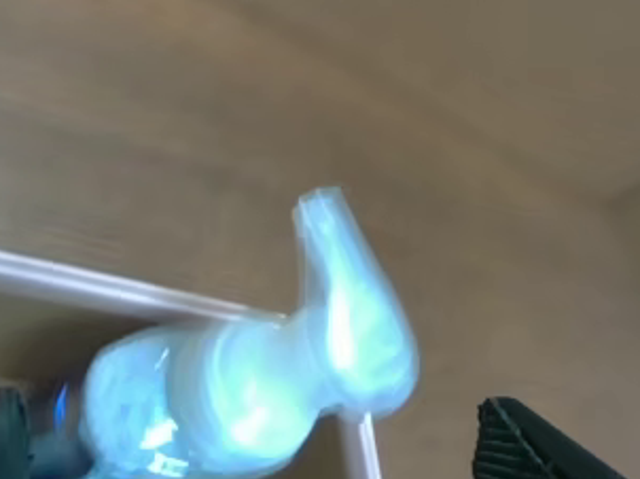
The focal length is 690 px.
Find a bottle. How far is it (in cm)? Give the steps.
Position in the image: (206, 393)
Edge pixels: (80, 438), (389, 283)
Apparent span = √((389 - 80)² + (438 - 283)²) = 346 px
Physical span ≈ 9.4 cm
Depth = focal length · physical span / apparent span = 690 · 9.4 / 346 = 18.7 cm
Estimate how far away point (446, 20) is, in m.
0.553
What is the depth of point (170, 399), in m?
0.194
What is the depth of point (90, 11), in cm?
40.9
